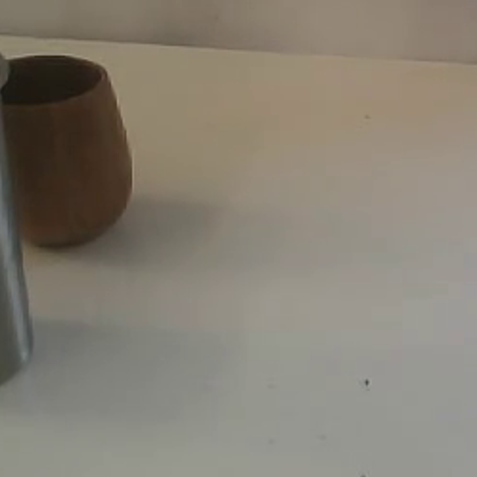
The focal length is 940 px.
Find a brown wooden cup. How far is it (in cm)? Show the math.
Location: (68, 142)
Edges: (56, 57), (81, 243)
Size in pixels = √((81 - 56)² + (243 - 57)²) = 188 px
Real size ≈ 9.1 cm
Distance = focal length · real size / size in pixels = 940 · 9.1 / 188 = 45.5 cm
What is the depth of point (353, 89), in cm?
64.5
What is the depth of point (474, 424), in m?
0.36
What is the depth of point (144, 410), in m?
0.36
